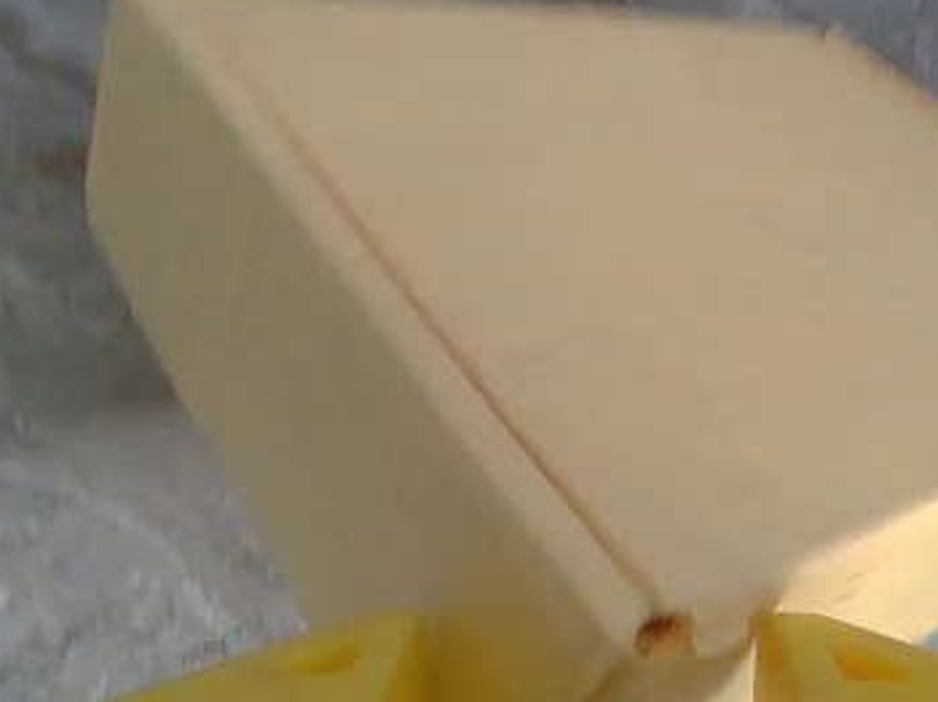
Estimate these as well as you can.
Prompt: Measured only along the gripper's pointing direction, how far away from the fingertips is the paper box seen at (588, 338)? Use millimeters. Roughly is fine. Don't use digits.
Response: Twenty-two millimetres.

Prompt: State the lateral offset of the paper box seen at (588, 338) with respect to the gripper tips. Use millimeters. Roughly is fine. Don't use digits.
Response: Left: one millimetre.

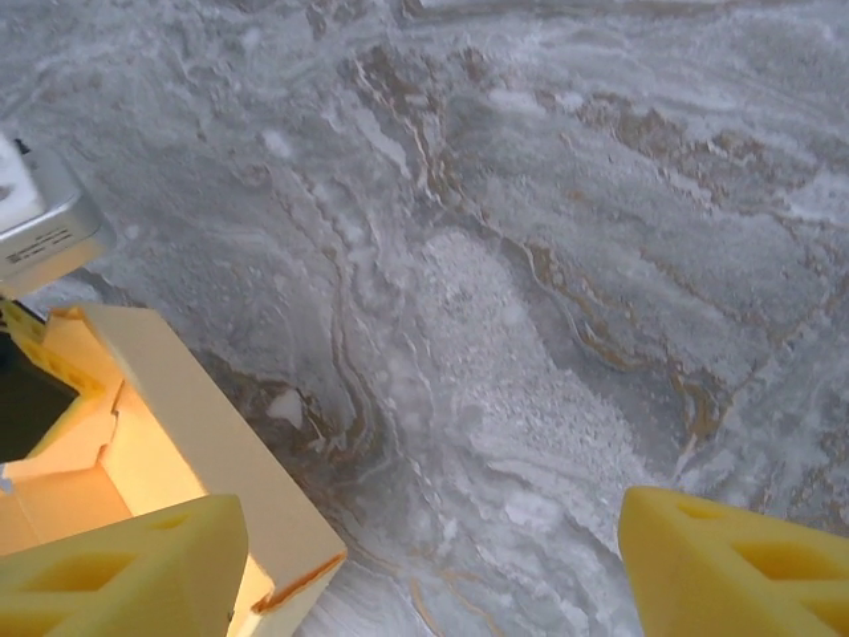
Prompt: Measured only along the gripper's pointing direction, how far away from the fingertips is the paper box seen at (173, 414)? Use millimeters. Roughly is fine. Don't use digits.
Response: Eighty-nine millimetres.

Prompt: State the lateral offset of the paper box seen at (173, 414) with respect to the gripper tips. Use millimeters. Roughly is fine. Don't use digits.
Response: Left: ninety-five millimetres.

